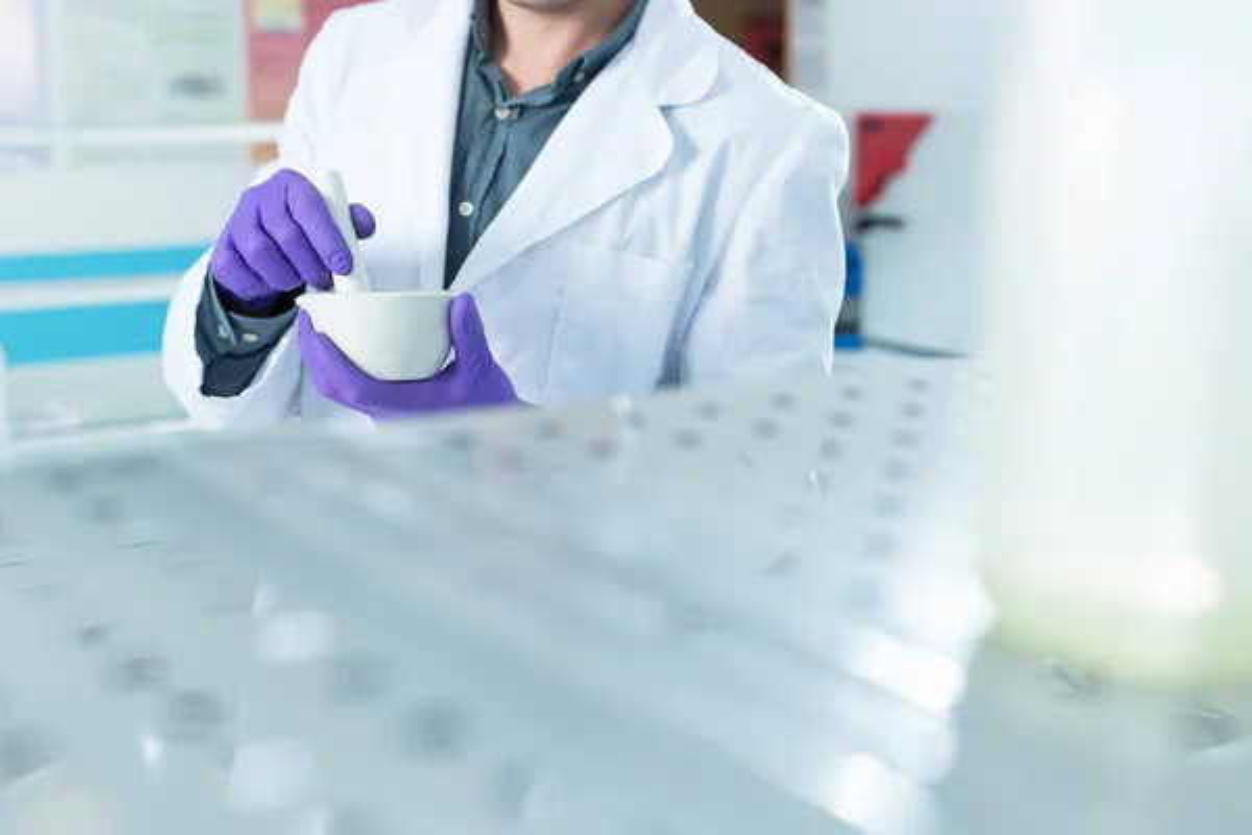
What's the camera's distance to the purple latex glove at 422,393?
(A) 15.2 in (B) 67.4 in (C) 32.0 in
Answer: B
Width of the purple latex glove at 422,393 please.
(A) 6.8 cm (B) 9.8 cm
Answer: B
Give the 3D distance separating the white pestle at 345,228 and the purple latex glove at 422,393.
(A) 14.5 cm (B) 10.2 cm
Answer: A
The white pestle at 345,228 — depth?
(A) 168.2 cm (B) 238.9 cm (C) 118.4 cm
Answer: A
